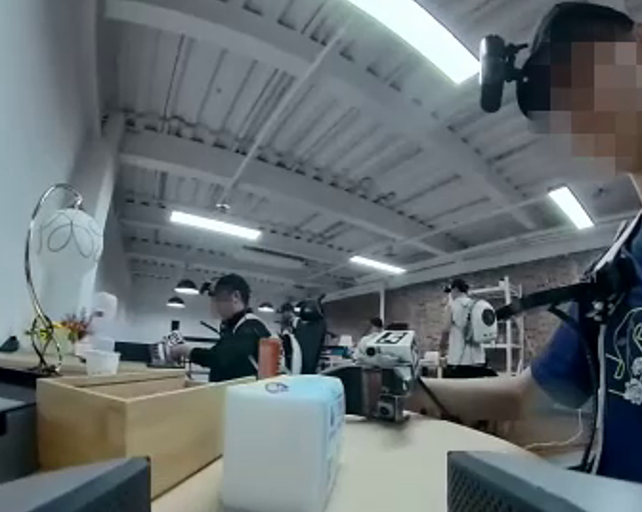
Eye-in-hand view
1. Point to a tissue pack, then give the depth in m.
(x=283, y=448), 0.16 metres
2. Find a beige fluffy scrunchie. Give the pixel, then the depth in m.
not in the image
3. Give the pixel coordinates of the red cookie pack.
not in view
